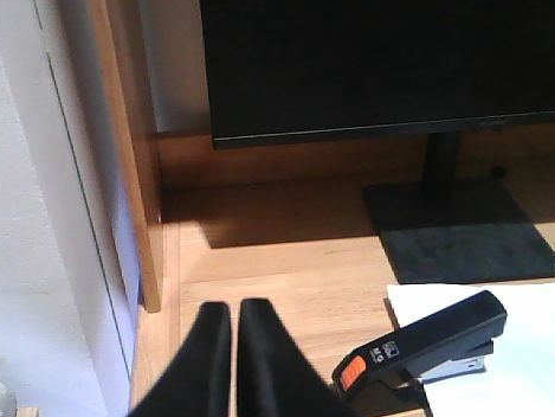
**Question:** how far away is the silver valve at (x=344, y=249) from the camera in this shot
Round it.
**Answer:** Not in view

**Question:** What's the depth of the wooden side panel at (x=124, y=114) in this frame? Round it.
**Answer:** 0.45 metres

